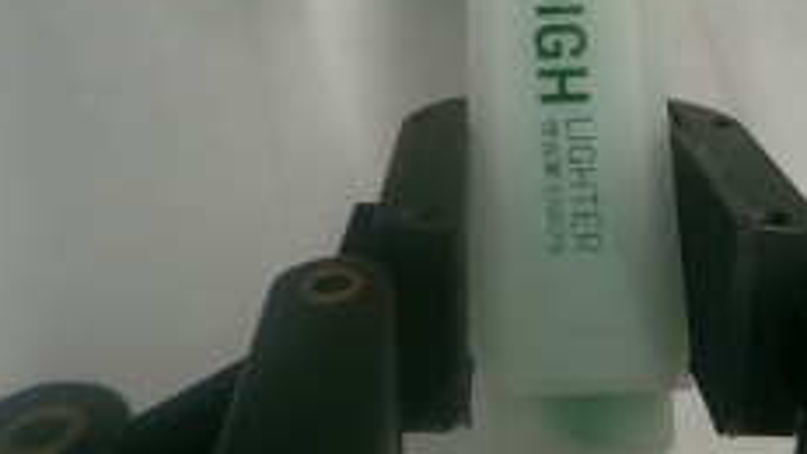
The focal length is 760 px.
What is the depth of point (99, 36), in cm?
15.0
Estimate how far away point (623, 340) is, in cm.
8.0
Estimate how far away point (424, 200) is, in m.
0.07
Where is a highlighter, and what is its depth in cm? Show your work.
Position in the image: (574, 232)
Edge pixels: (470, 85), (662, 78)
Size in pixels = sqrt((662 - 470)^2 + (85 - 78)^2) = 192 px
Physical size ≈ 2.2 cm
Depth = focal length * physical size / size in pixels = 760 * 2.2 / 192 = 8.7 cm
